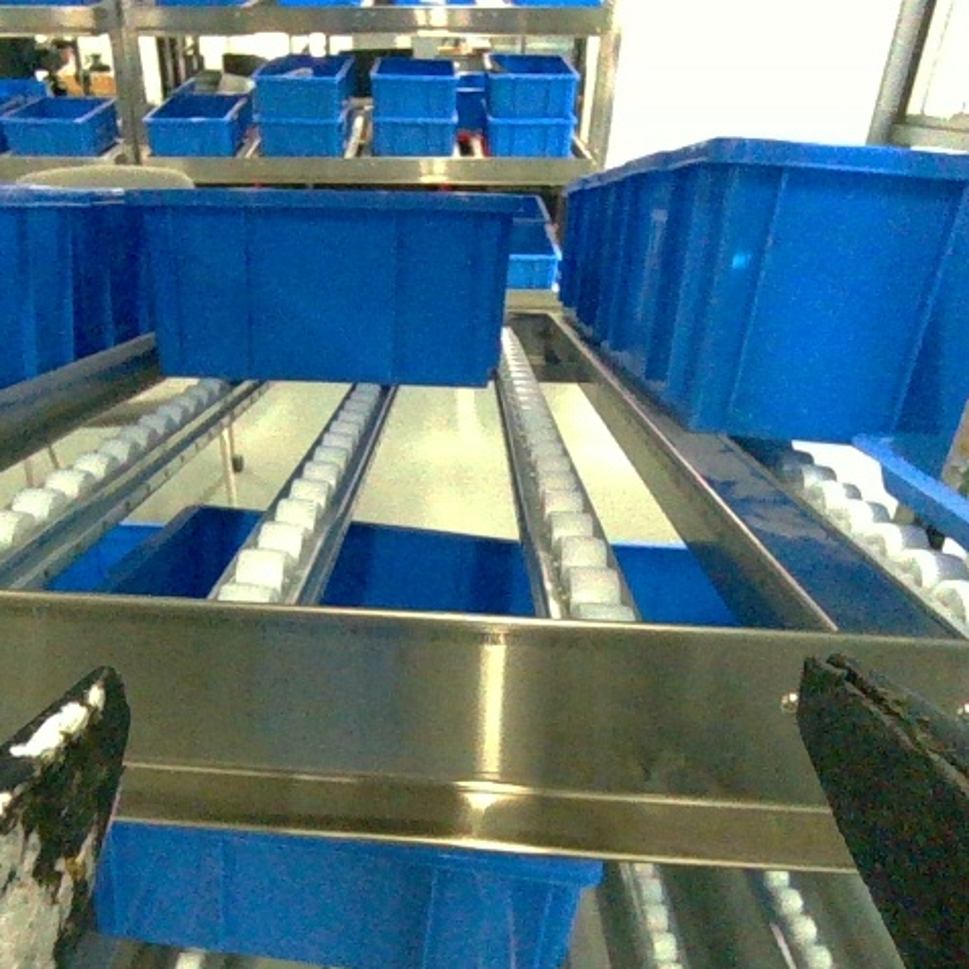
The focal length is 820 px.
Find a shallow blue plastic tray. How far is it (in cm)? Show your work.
Position in the image: (792, 290)
Opposite edges: (790, 439), (805, 144)
Size in the image = √((805 − 790)² + (439 − 144)²) = 295 px
Real size ≈ 17.0 cm
Depth = focal length × real size ÷ size in the image = 820 × 17.0 ÷ 295 = 47.3 cm
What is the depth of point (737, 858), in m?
0.281
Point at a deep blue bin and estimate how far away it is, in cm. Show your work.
Position in the image: (263, 294)
Opposite edges: (151, 283), (504, 290)
Size in the image = √((504 − 151)² + (290 − 283)²) = 353 px
Real size ≈ 32.2 cm
Depth = focal length × real size ÷ size in the image = 820 × 32.2 ÷ 353 = 74.8 cm
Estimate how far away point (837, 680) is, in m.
0.095
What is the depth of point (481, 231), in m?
0.720
